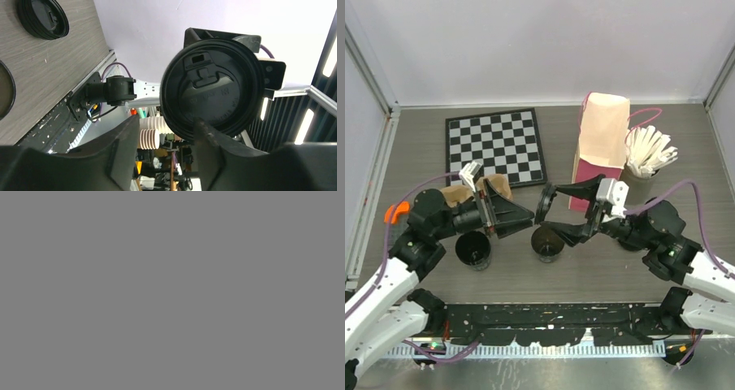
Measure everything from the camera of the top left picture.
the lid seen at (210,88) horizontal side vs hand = Right
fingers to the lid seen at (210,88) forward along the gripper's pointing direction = 2 centimetres
